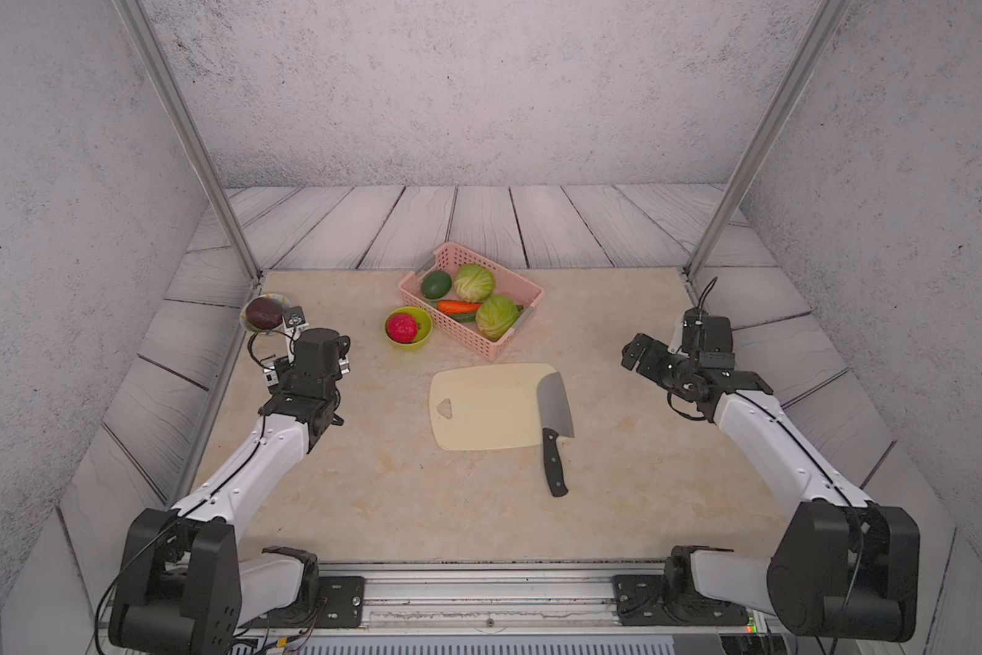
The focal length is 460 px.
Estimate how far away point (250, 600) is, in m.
0.521
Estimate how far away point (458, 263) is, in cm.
121.5
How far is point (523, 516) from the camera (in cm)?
83.6
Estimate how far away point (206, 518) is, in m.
0.437
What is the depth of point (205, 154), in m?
0.998
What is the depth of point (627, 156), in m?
1.025
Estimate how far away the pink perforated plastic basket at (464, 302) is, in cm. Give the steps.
Endpoints: (442, 344), (486, 260)
Actual size ≈ 24.3 cm
Size in pixels = √((486 − 442)² + (344 − 260)²) = 95 px
Distance from the camera = focal length × actual size ÷ size in pixels = 460 × 24.3 ÷ 95 = 117.7 cm
